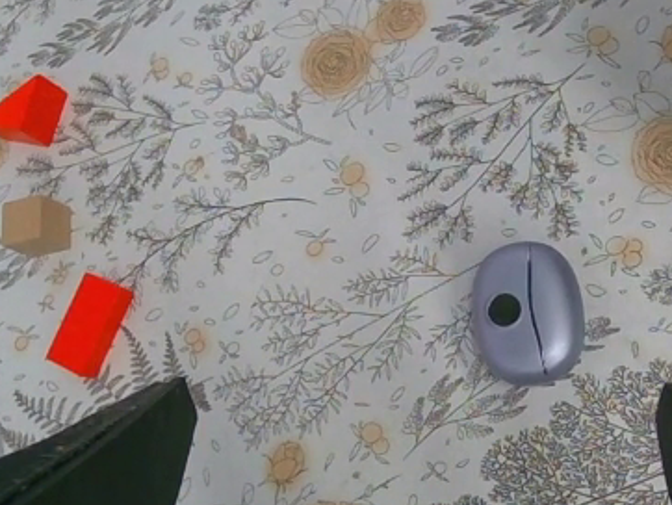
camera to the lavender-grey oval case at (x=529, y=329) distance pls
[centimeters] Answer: 34.0 cm.
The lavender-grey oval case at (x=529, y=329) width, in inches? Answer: About 1.9 in, judging by the image.
